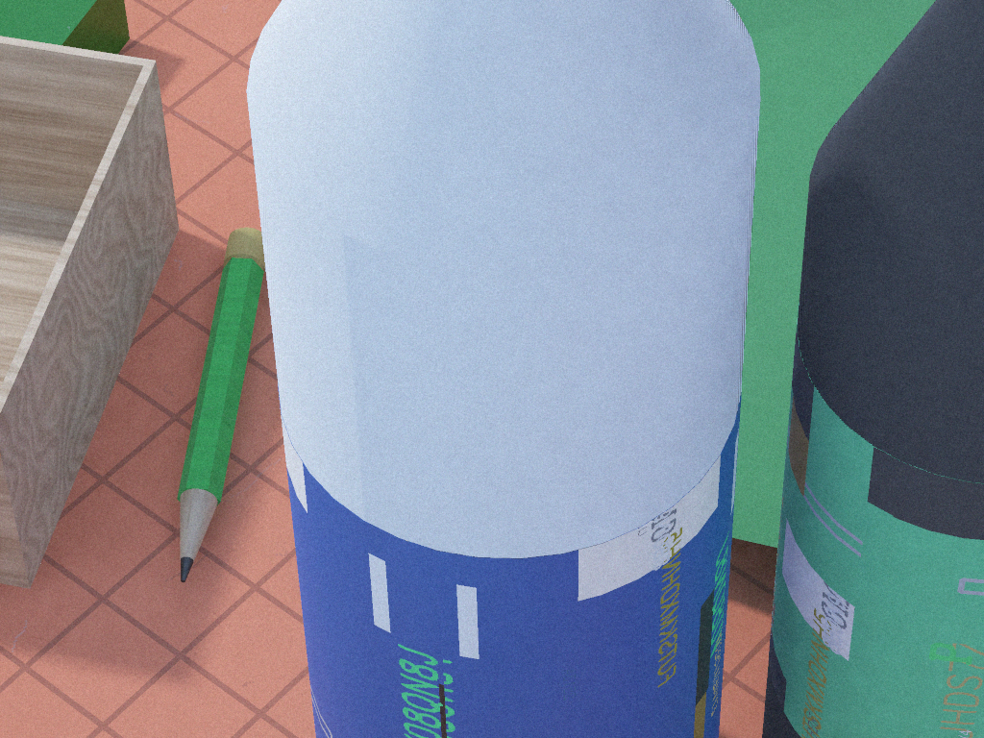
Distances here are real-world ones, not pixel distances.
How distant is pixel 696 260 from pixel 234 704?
0.812 ft

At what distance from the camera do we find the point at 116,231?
0.78 m

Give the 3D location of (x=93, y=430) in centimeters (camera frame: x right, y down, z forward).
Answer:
(-10.0, 1.5, 78.8)

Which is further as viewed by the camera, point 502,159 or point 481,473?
point 481,473

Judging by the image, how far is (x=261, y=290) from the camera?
820 millimetres

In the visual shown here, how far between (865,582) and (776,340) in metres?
0.19

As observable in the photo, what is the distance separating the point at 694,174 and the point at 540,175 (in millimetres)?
28

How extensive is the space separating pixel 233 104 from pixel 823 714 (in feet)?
0.94

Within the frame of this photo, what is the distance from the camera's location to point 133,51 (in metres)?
0.88

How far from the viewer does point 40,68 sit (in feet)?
2.61

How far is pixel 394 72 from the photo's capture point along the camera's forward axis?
50.2 centimetres

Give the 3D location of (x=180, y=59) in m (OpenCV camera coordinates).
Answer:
(-0.087, -0.087, 0.877)

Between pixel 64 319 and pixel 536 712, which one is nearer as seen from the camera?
pixel 536 712

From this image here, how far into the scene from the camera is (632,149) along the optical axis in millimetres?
507

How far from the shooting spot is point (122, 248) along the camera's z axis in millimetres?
786

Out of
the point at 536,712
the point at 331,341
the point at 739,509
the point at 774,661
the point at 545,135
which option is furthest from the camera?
the point at 739,509

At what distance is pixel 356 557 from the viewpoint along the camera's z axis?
0.59m
